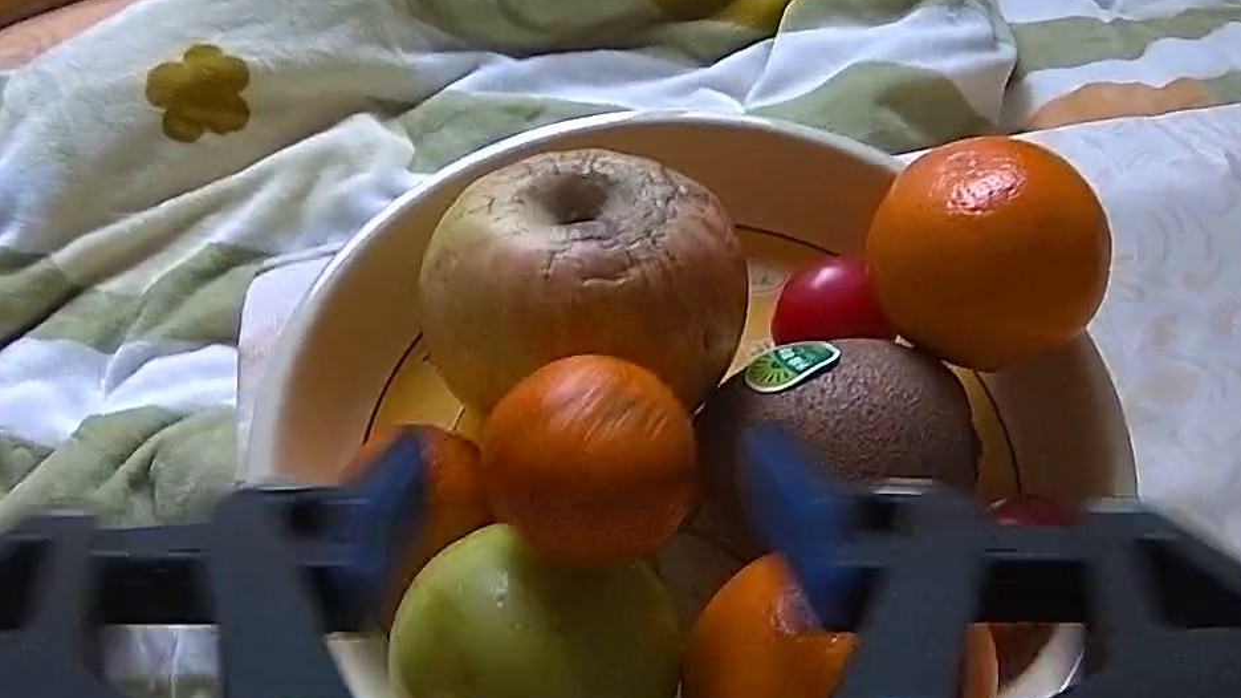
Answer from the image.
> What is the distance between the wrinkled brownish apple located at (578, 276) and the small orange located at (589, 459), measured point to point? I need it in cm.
Approx. 5.1 cm.
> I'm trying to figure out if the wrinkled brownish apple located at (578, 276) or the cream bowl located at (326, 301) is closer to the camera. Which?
The wrinkled brownish apple.
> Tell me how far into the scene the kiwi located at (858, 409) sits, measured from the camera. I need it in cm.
Approx. 19.2 cm.
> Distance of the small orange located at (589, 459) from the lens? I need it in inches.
Approx. 5.7 in.
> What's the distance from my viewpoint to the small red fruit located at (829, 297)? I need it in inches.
Approx. 9.1 in.
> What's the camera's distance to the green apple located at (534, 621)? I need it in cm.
Approx. 15.5 cm.
